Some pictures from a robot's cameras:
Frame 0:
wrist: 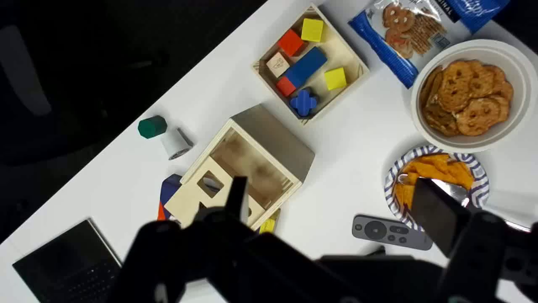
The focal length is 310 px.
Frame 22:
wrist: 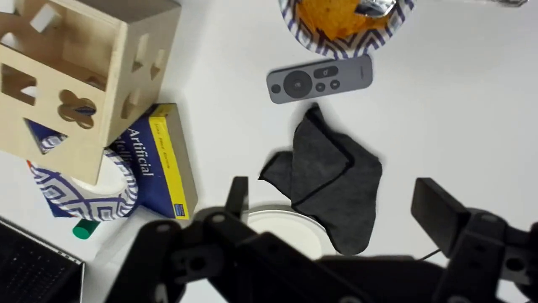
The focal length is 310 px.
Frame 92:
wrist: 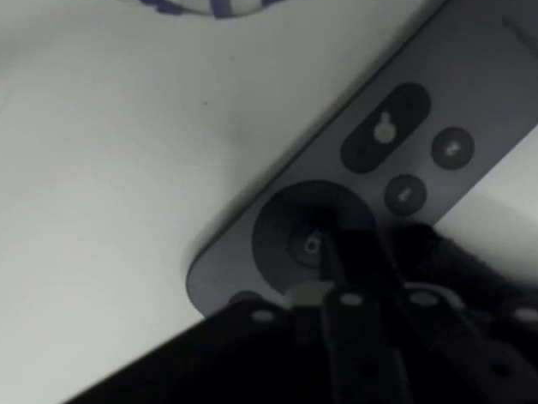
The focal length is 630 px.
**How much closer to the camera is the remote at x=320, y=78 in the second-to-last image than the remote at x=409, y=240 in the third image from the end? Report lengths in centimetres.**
13.9

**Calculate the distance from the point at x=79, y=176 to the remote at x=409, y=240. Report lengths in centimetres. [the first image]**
73.5

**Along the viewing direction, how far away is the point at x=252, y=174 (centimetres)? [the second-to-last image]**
51.6

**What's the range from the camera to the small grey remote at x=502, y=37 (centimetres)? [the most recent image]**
19.1

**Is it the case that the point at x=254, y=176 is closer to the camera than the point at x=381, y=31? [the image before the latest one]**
No

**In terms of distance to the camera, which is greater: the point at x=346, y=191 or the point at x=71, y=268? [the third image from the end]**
point at x=71, y=268

